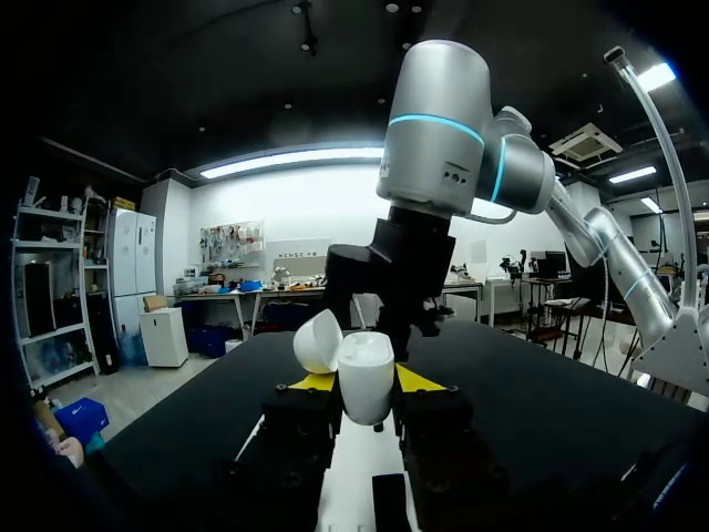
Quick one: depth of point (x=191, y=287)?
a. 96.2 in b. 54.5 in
a. 96.2 in
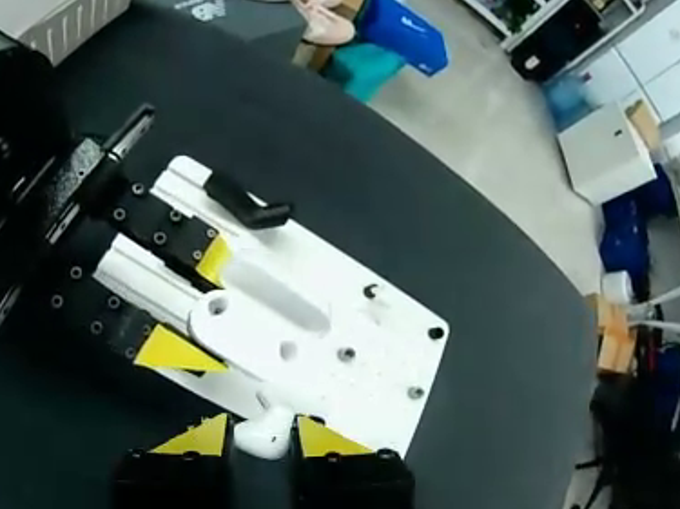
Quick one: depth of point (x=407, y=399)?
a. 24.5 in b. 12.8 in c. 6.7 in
b. 12.8 in
